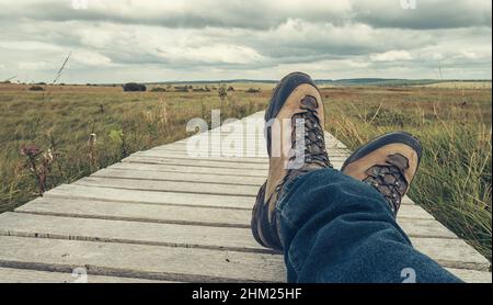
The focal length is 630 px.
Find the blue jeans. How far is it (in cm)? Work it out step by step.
Position in the image: (346, 235)
Endpoints: (281, 202), (458, 281)
Size in pixels = sqrt((458 - 281)^2 + (281 - 202)^2) = 194 px
Actual size: about 26.9 cm
Depth = focal length * actual size / size in pixels = 630 * 26.9 / 194 = 87.4 cm
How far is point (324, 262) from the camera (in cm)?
85.8
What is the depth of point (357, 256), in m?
0.838
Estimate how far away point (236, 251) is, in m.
1.053
